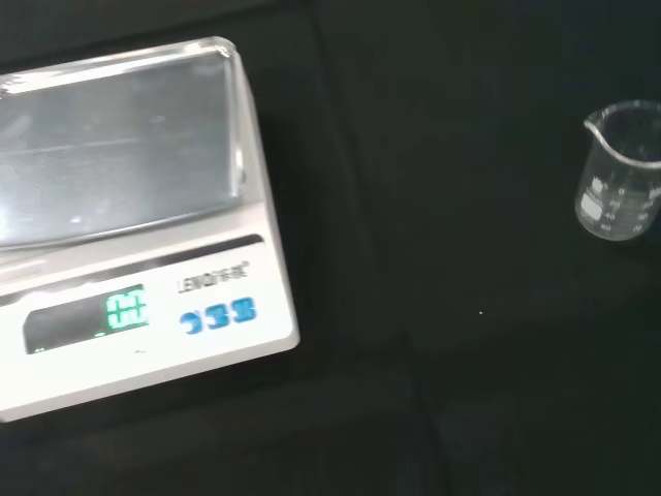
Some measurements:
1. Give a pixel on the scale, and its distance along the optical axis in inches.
column 125, row 221, 15 inches
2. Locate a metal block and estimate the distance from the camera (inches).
metal block not visible
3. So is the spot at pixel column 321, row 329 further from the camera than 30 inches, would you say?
no
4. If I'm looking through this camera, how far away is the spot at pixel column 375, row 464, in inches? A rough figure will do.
14 inches
